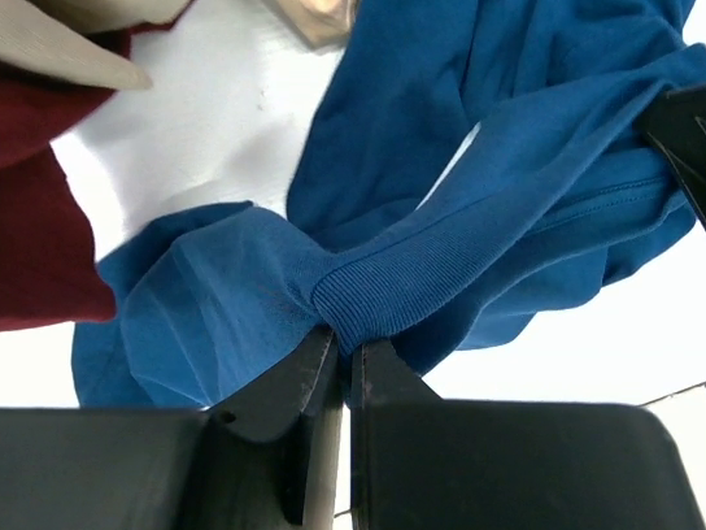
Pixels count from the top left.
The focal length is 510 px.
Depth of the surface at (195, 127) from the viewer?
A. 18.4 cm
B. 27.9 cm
B. 27.9 cm

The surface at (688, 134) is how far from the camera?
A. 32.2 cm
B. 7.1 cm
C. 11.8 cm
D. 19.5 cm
D. 19.5 cm

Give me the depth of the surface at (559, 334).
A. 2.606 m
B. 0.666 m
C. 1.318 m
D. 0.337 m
D. 0.337 m

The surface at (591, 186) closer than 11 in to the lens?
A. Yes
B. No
A. Yes

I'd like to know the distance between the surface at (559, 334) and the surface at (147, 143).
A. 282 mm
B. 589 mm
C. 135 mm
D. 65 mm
A. 282 mm

